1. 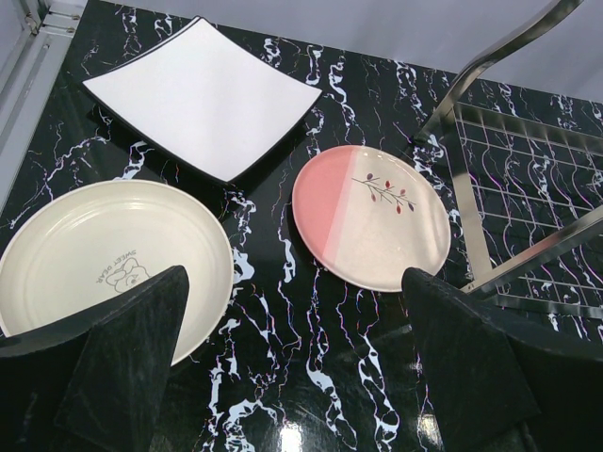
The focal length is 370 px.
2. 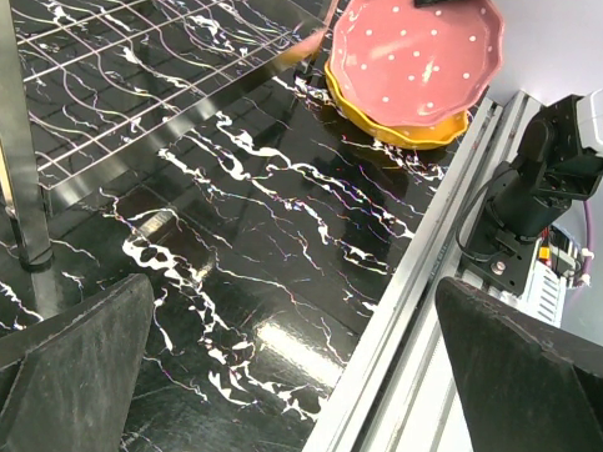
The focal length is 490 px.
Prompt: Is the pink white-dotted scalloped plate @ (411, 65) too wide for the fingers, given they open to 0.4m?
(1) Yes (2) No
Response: (2)

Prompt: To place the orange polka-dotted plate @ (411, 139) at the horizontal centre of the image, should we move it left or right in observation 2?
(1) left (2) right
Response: (1)

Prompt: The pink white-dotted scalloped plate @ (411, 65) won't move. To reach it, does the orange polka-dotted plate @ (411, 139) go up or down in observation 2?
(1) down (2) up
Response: (2)

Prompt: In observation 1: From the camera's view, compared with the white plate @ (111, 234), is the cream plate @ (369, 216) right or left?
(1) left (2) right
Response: (2)

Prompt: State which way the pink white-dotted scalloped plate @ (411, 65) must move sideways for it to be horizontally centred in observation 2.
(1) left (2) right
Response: (1)

